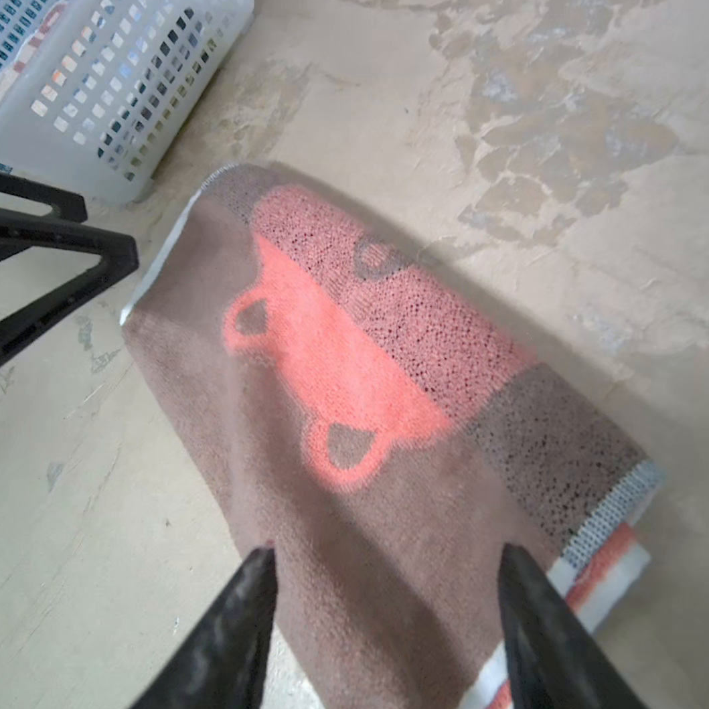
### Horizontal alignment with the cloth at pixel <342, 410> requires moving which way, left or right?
Should be left.

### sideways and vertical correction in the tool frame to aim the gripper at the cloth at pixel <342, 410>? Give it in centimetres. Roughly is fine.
Move the gripper 2 centimetres to the left and 3 centimetres down.

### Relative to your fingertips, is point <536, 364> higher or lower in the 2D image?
In the 2D image, point <536, 364> appears higher than the fingertips.

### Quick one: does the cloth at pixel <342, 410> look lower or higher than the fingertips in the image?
In the image, the cloth at pixel <342, 410> appears higher than the fingertips.

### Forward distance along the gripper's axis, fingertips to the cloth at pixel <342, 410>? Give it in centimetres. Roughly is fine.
That'd be 9 centimetres.

